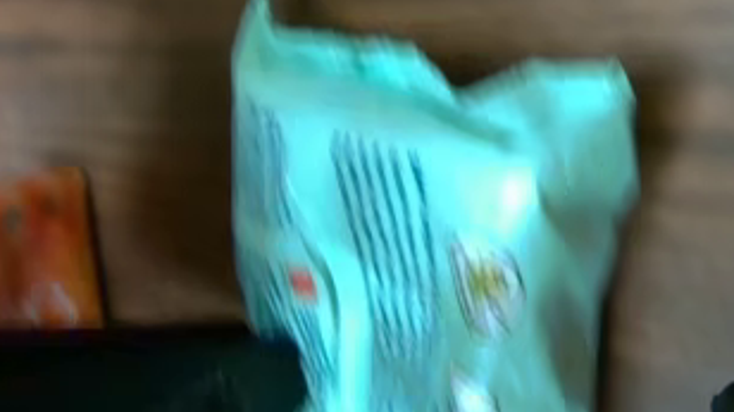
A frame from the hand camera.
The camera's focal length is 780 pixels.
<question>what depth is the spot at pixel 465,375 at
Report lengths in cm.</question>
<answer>About 10.8 cm from the camera.</answer>
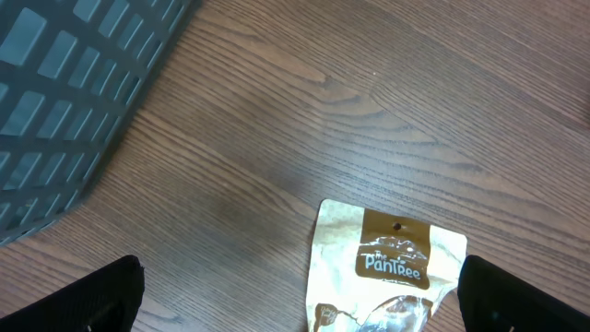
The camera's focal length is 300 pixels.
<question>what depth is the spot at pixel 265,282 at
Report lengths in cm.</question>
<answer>About 30.2 cm from the camera.</answer>
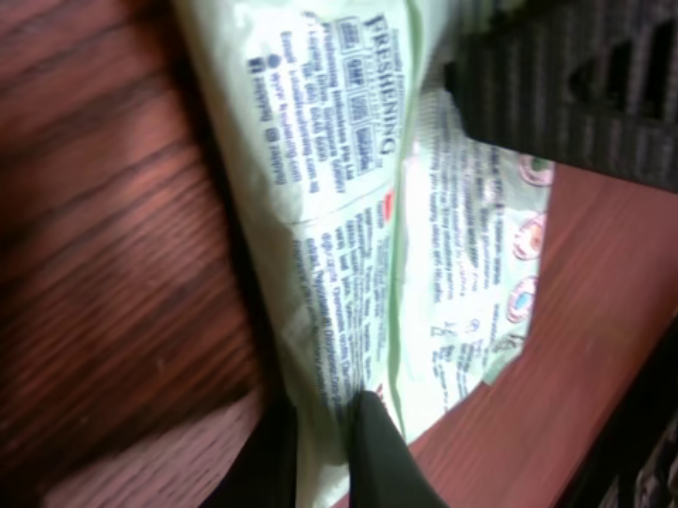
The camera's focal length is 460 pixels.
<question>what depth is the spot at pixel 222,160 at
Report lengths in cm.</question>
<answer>About 8.2 cm from the camera.</answer>
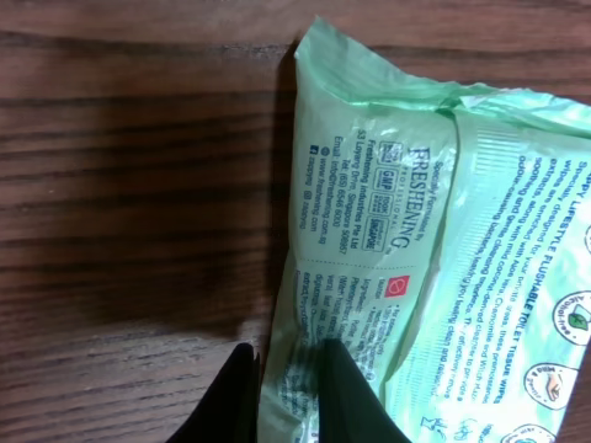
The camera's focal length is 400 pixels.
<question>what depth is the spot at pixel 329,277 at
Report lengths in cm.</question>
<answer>About 8.3 cm from the camera.</answer>
